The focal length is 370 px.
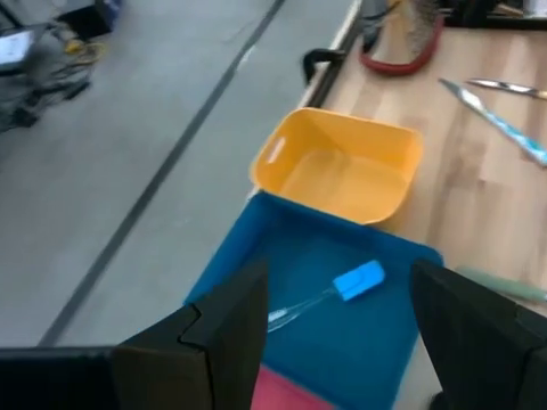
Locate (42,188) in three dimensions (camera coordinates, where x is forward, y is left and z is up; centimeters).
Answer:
(212.3, 125.3, 8.9)

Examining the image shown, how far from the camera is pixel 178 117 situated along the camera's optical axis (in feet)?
6.91

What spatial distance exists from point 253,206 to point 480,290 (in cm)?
41.9

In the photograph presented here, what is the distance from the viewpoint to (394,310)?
422 mm

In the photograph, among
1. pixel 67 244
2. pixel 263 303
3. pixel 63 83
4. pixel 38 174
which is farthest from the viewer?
pixel 63 83

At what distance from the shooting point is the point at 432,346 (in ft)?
0.29

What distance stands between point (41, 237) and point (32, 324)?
1.481 feet

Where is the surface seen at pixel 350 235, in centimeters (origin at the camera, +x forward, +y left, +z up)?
(45.2, -9.6, -3.8)

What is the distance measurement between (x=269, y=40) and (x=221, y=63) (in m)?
0.32

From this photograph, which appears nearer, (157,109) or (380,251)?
(380,251)

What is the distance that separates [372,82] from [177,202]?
4.331 feet

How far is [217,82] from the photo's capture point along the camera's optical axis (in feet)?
7.14

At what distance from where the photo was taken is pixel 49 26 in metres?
2.92

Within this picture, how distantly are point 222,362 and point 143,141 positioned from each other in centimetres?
217.1

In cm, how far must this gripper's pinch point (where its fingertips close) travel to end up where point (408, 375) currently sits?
34.5

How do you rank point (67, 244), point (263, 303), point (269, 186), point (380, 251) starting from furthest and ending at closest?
point (67, 244) → point (269, 186) → point (380, 251) → point (263, 303)

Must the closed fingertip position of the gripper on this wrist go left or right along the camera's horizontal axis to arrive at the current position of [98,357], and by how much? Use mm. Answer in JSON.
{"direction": "left", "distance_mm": 37}

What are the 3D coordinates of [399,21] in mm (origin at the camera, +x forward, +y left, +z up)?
(543, -191, 279)

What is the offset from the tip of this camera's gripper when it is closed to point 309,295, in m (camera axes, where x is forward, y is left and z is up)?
(0.356, -0.026, -0.095)

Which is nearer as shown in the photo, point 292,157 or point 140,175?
point 292,157

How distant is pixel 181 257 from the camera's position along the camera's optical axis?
63.14 inches

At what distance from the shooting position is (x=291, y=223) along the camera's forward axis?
20.32 inches

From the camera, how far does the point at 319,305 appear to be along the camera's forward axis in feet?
1.49

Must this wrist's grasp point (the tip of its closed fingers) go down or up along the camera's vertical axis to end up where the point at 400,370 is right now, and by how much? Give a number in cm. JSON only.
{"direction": "down", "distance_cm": 15.5}

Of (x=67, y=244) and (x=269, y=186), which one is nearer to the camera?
(x=269, y=186)

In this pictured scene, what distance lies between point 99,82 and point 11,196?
35.35 inches

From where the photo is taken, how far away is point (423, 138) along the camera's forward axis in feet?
1.77
